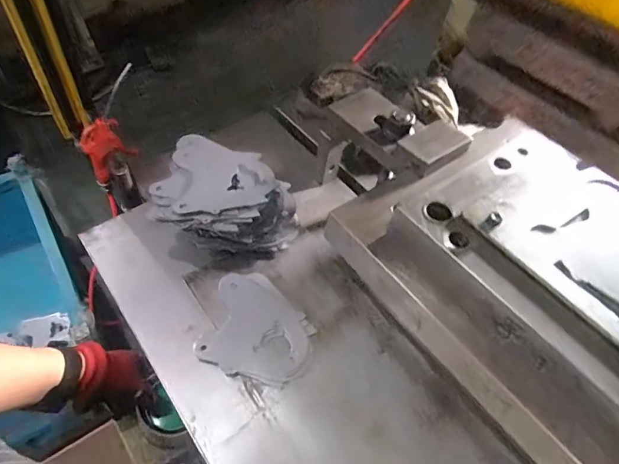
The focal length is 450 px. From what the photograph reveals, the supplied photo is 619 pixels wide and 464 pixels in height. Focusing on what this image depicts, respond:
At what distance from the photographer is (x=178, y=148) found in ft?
2.100

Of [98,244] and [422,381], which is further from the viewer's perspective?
[98,244]

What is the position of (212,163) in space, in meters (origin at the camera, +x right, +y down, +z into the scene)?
(-0.140, -0.098, 0.634)

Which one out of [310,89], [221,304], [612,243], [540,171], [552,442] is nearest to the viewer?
[552,442]

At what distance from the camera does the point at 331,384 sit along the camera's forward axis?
0.559m

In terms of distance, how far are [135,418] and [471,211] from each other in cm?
47.2

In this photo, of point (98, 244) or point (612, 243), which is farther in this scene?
point (98, 244)

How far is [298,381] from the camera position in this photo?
1.815ft

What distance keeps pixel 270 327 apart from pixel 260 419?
4.45 inches

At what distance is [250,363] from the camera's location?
55.3 cm

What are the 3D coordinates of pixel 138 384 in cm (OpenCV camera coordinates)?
(-21.1, 18.7, 52.5)

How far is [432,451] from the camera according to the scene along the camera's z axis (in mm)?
526

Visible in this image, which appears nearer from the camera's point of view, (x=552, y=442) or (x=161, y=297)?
(x=552, y=442)

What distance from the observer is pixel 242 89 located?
5.342 feet

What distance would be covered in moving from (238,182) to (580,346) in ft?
1.338

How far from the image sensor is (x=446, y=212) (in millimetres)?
483

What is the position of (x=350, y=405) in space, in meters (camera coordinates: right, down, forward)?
(0.046, 0.208, 0.549)

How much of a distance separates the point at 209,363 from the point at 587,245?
0.422 m

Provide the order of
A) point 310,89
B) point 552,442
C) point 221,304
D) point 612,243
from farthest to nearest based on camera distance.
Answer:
point 310,89 > point 221,304 > point 612,243 > point 552,442

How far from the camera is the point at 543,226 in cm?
47.8

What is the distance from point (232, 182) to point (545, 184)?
361 millimetres

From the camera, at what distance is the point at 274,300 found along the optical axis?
0.606 m

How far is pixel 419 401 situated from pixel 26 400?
438 mm
